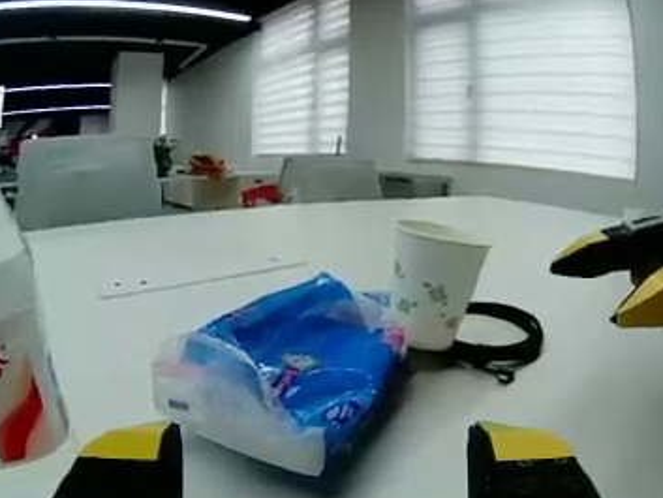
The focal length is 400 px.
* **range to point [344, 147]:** 11.3 feet
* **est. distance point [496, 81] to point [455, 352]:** 8.3 feet
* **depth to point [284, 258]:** 1.9 feet
